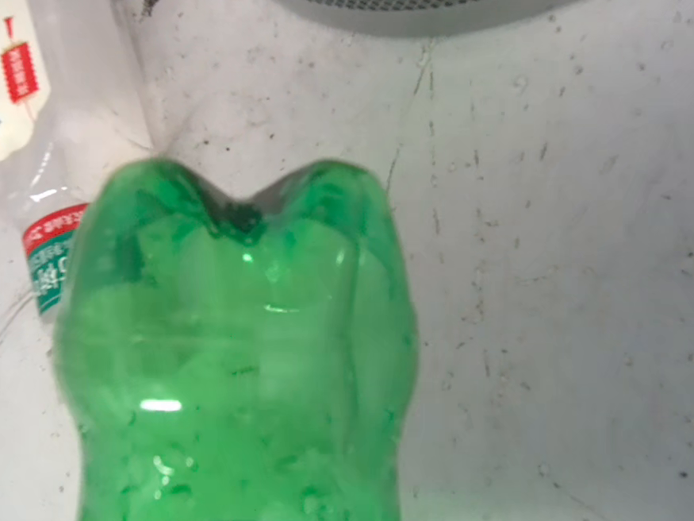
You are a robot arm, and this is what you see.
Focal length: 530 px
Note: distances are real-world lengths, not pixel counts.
Kindly provide the distance between the spot at pixel (645, 247) and the spot at pixel (474, 262). Round it. Answer in a sentence. Answer: The distance of the spot at pixel (645, 247) from the spot at pixel (474, 262) is about 4cm.
the depth at the spot at pixel (645, 247)? Round it. Answer in a sentence. Answer: Seen from the camera, the spot at pixel (645, 247) lies at a depth of 16cm.
Judging from the image, how far is the spot at pixel (662, 15) from the spot at pixel (654, 294)? Round it. Answer in a sentence. Answer: Going straight from the spot at pixel (662, 15) to the spot at pixel (654, 294) covers 7cm.
distance from camera to the spot at pixel (67, 156)? Round it. Answer in a sentence. Answer: The photo places the spot at pixel (67, 156) at a depth of 16cm.
What's the distance to the spot at pixel (662, 15) from the camera position? Round it. Answer in a sentence. Answer: The camera sees the spot at pixel (662, 15) at a depth of 17cm.
distance from the spot at pixel (67, 156) to the spot at pixel (457, 17)? Round it. Answer in a sentence. Answer: The 3D distance between the spot at pixel (67, 156) and the spot at pixel (457, 17) comes to 13cm.
